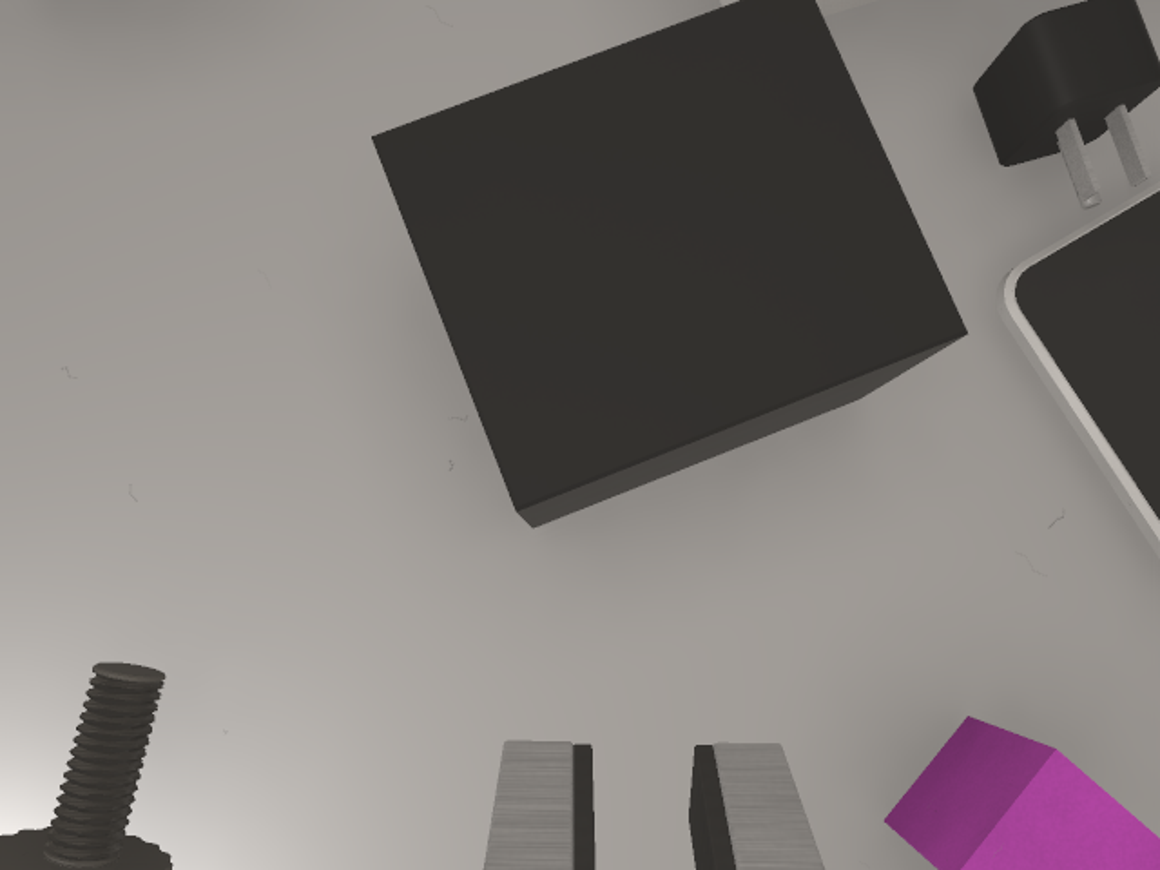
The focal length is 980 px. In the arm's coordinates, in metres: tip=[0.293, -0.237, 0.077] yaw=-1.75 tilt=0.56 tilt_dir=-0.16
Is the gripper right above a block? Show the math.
Block: pixel (1015, 811)
Going straight down, the gripper lands at: (608, 674)
Offset right in the picture ≈ 0.079 m
Offset up in the picture ≈ -0.021 m
Picture right, in the arm's axes = (cos(yaw), sin(yaw)) = (cos(-1.75), sin(-1.75)) = (-0.178, -0.984)
Picture up, in the arm's axes = (-sin(yaw), cos(yaw)) = (0.984, -0.178)
Move = offset right × picture right + offset up × picture up = 0.079 × (-0.178, -0.984) + (-0.021) × (0.984, -0.178) = (-0.035, -0.074) m
Target = tip + move = (0.293, -0.237) + (-0.035, -0.074) = (0.258, -0.311) m
Length of the move = √((-0.035)² + (-0.074)²) = 0.082 m
Lined up (within 0.02 m)? 0.082 ≥ 0.02, so no
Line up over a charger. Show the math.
Charger: pixel (1072, 89)
Going straight down, the gripper lands at: (608, 674)
Offset right in the picture ≈ 0.103 m
Offset up in the picture ≈ 0.133 m
Picture right, in the arm's axes = (cos(yaw), sin(yaw)) = (cos(-1.75), sin(-1.75)) = (-0.178, -0.984)
Picture up, in the arm's axes = (-sin(yaw), cos(yaw)) = (0.984, -0.178)
Move = offset right × picture right + offset up × picture up = 0.103 × (-0.178, -0.984) + 0.133 × (0.984, -0.178) = (0.113, -0.125) m
Target = tip + move = (0.293, -0.237) + (0.113, -0.125) = (0.406, -0.362) m
Length of the move = √(0.113² + (-0.125)²) = 0.169 m
Lined up to begin with (within 0.02 m)? 0.169 ≥ 0.02, so no
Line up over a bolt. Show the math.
Bolt: pixel (98, 783)
Going straight down, the gripper lands at: (608, 674)
Offset right in the picture ≈ -0.111 m
Offset up in the picture ≈ -0.022 m
Picture right, in the arm's axes = (cos(yaw), sin(yaw)) = (cos(-1.75), sin(-1.75)) = (-0.178, -0.984)
Picture up, in the arm's axes = (-sin(yaw), cos(yaw)) = (0.984, -0.178)
Move = offset right × picture right + offset up × picture up = -0.111 × (-0.178, -0.984) + (-0.022) × (0.984, -0.178) = (-0.002, 0.113) m
Target = tip + move = (0.293, -0.237) + (-0.002, 0.113) = (0.291, -0.124) m
Length of the move = √((-0.002)² + 0.113²) = 0.113 m
Lined up to begin with (within 0.02 m)? 0.113 ≥ 0.02, so no
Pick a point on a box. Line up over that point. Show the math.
Box: pixel (666, 252)
Going straight down, the gripper lands at: (608, 674)
Offset right in the picture ≈ 0.007 m
Offset up in the picture ≈ 0.083 m
Picture right, in the arm's axes = (cos(yaw), sin(yaw)) = (cos(-1.75), sin(-1.75)) = (-0.178, -0.984)
Picture up, in the arm's axes = (-sin(yaw), cos(yaw)) = (0.984, -0.178)
Move = offset right × picture right + offset up × picture up = 0.007 × (-0.178, -0.984) + 0.083 × (0.984, -0.178) = (0.080, -0.022) m
Target = tip + move = (0.293, -0.237) + (0.080, -0.022) = (0.373, -0.259) m
Length of the move = √(0.080² + (-0.022)²) = 0.083 m
Lined up to begin with (within 0.02 m)? 0.083 ≥ 0.02, so no
